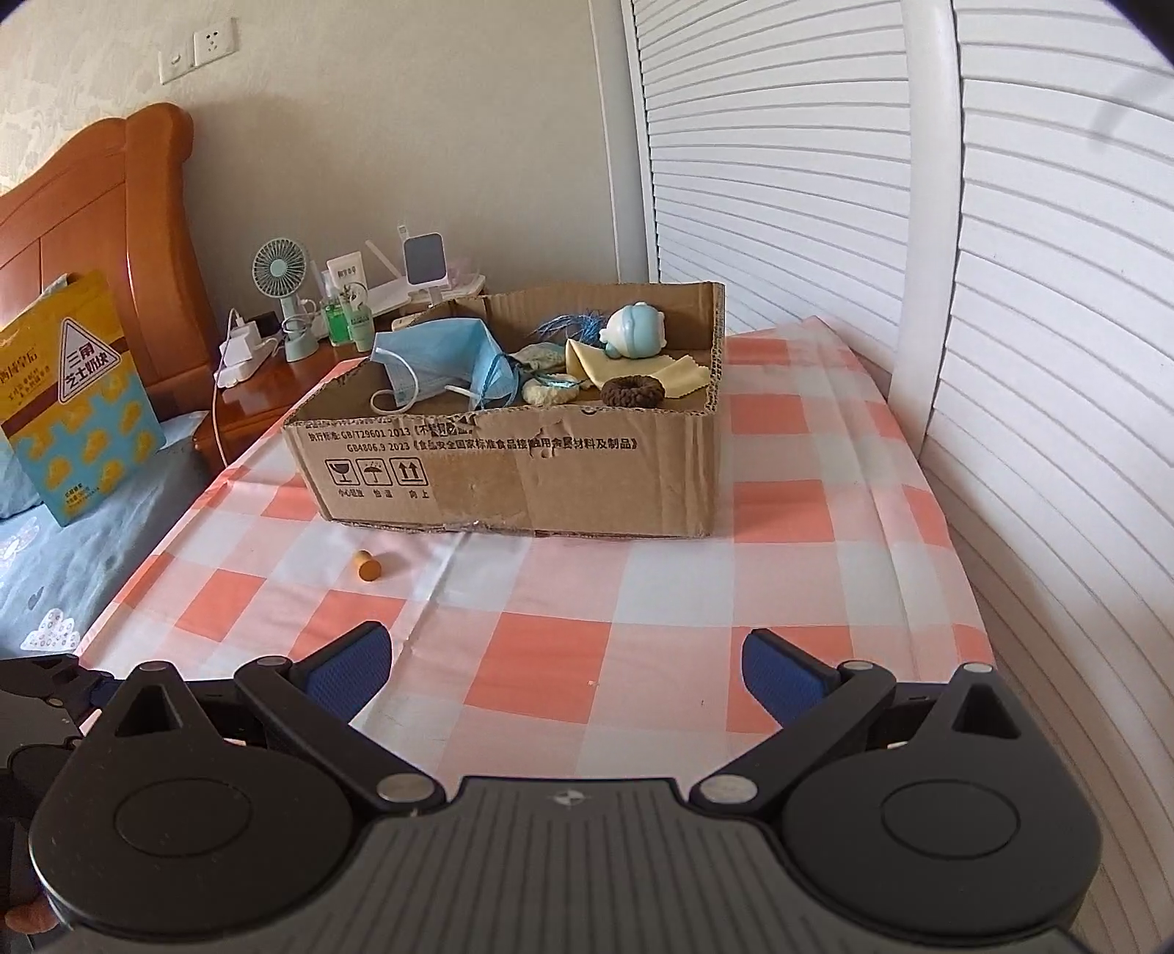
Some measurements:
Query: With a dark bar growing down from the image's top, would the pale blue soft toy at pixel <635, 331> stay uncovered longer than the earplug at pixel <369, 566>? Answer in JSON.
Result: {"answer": "no"}
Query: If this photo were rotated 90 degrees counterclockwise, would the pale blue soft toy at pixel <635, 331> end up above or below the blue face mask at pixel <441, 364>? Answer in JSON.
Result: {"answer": "above"}
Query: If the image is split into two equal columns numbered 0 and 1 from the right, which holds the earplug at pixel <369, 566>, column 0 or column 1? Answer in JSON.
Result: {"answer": "column 1"}
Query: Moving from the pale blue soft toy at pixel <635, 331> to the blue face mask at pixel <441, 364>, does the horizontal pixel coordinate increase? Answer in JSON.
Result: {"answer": "no"}
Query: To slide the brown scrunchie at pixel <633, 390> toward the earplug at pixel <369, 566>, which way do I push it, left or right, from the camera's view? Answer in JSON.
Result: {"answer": "left"}
